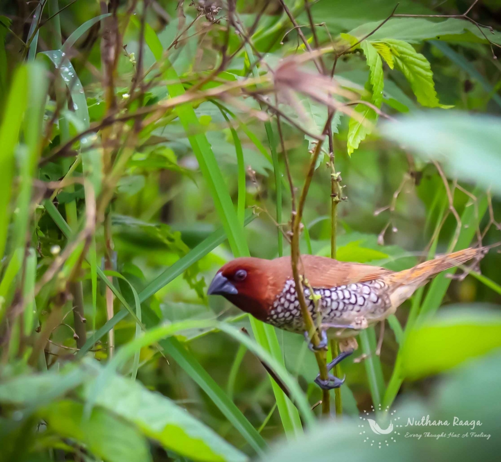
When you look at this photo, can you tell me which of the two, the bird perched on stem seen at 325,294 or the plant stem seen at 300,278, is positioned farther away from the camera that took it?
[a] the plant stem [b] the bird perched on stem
b
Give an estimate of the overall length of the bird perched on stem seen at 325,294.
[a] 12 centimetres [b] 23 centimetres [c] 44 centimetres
a
